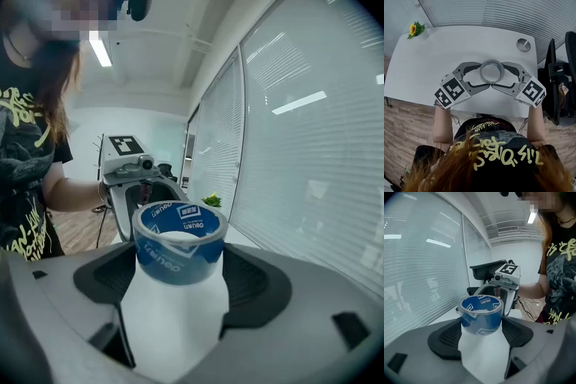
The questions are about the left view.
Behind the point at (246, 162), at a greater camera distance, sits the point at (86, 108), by 102 cm.
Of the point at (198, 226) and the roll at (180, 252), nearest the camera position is the roll at (180, 252).
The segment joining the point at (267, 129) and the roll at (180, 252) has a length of 67 cm.
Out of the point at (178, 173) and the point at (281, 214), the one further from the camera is the point at (178, 173).
